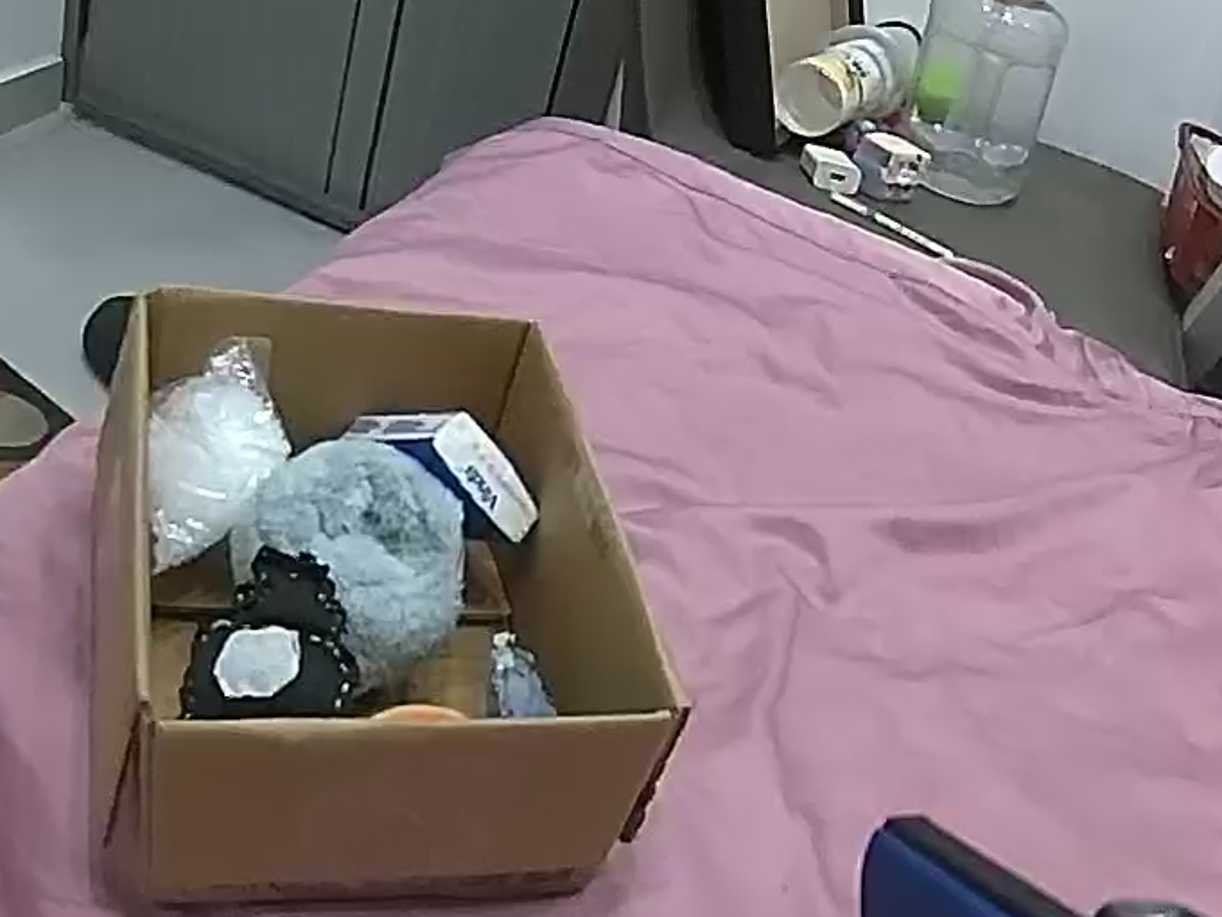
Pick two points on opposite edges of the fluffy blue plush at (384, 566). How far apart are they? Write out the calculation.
Actual size ≈ 8.0 cm
Edges: (270, 478), (454, 621)
Size in pixels = √((454 − 270)² + (621 − 478)²) = 233 px
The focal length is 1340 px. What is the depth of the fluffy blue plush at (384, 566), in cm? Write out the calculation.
Distance = focal length × actual size ÷ size in pixels = 1340 × 8.0 ÷ 233 = 46.0 cm
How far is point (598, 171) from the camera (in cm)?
82.8
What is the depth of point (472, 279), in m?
0.71
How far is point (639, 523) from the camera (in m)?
0.58
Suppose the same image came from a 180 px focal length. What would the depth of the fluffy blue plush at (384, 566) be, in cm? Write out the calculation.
Distance = focal length × actual size ÷ size in pixels = 180 × 8.0 ÷ 233 = 6.2 cm
